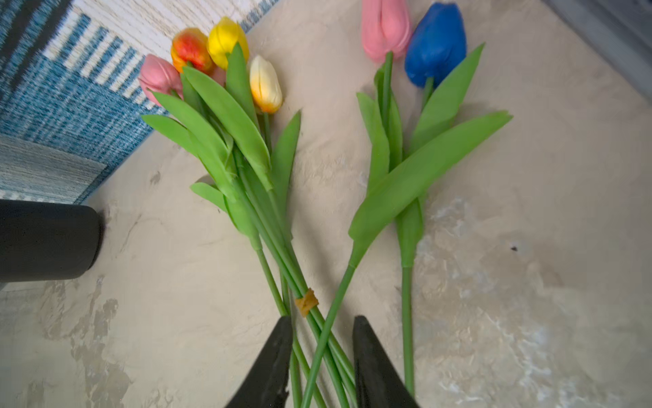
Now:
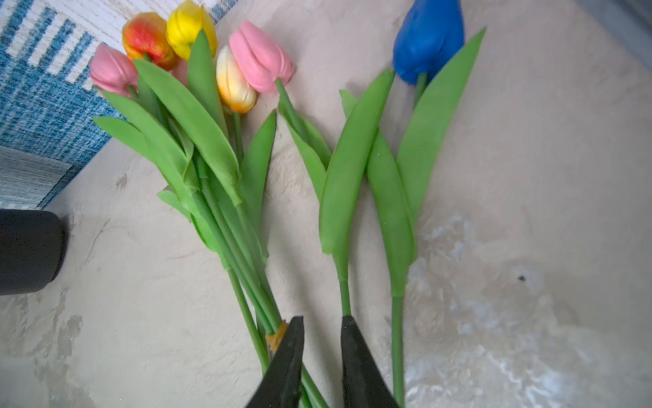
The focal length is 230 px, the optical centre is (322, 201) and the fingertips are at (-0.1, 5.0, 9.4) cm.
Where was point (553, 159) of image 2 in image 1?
[540, 150]
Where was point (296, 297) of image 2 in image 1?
[317, 273]
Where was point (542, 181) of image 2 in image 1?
[531, 167]
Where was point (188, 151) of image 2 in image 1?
[228, 143]
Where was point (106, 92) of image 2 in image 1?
[155, 94]
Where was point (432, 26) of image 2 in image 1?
[441, 38]
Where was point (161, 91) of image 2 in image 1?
[205, 93]
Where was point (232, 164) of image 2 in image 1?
[264, 156]
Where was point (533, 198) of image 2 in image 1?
[524, 182]
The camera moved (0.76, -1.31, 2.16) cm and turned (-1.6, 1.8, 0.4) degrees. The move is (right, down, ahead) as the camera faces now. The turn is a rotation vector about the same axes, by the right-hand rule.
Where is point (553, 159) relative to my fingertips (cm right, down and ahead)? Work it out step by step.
Same point in image 1: (540, 150)
Lens distortion: small
Corrected for the turn = (540, 150) rotated by (1.6, -1.8, -0.4) degrees = (528, 143)
Shift in x = 528 - 553 = -25 px
Pixels from centre = 528 - 322 = 206 px
Depth = (focal length * move right - pixels from centre * move ahead) / shift = (230 * 0.76 - 206 * 2.16) / (-25) = (174.8 - 444.96) / (-25) = -270.16 / (-25) = 10.8 cm
Right of the camera ≈ 10.9 cm
Down from the camera ≈ -1.8 cm
Offset = (right, down, depth) - fingertips = (10.9, -1.8, 10.8) - (-0.1, 5.0, 9.4) = (11.0, -6.8, 1.4) cm
If I closed now, would that point be between the fingertips? no
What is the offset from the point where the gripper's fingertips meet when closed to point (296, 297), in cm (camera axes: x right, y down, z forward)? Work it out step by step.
Same point in image 1: (317, 273)
Lens distortion: small
Corrected for the turn = (317, 273) rotated by (1.6, -1.8, -0.4) degrees = (310, 266)
Shift in y = 266 - 297 = -31 px
Pixels from centre = 266 - 201 = 65 px
Depth = (focal length * move down - pixels from centre * move ahead) / shift = (230 * (-1.31) - 65 * 2.16) / (-31) = (-301.3 - 140.4) / (-31) = -441.7 / (-31) = 14.2 cm
Right of the camera ≈ -1.6 cm
Down from the camera ≈ 5.6 cm
Offset = (right, down, depth) - fingertips = (-1.6, 5.6, 14.2) - (-0.1, 5.0, 9.4) = (-1.5, 0.6, 4.8) cm
If I closed now, would that point be between the fingertips? no
